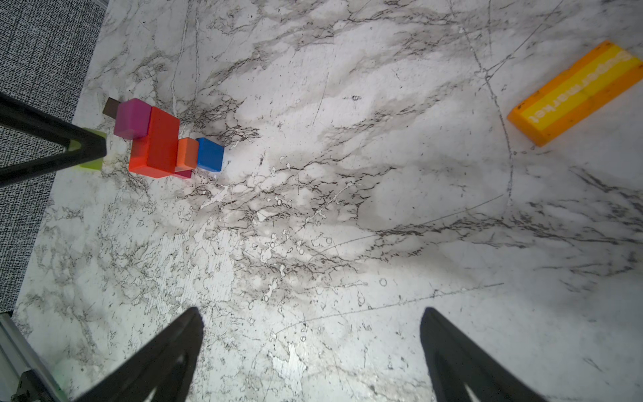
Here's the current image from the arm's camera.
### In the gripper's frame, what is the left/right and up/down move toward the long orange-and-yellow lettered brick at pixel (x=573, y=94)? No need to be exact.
right by 16 centimetres and up by 8 centimetres

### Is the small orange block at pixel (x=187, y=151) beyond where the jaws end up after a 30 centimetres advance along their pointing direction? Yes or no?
no

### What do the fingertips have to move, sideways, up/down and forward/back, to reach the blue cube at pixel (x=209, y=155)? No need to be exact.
left by 12 centimetres, up by 1 centimetre and forward by 19 centimetres

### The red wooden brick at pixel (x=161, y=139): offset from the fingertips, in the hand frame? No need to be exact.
left by 15 centimetres, up by 3 centimetres and forward by 17 centimetres

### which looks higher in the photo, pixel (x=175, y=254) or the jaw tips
pixel (x=175, y=254)

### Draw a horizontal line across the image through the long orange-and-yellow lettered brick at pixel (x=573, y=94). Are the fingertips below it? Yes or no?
yes

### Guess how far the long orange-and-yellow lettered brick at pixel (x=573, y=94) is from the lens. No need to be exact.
14 centimetres

